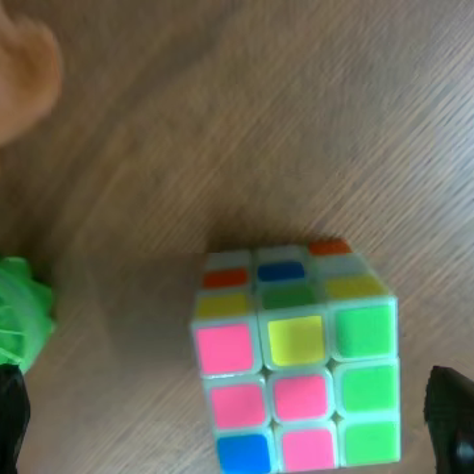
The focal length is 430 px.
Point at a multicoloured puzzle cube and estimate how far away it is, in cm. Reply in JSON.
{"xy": [294, 324], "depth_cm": 11.7}
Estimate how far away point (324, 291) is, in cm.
12.4
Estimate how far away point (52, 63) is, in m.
0.15
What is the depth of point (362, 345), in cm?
11.7
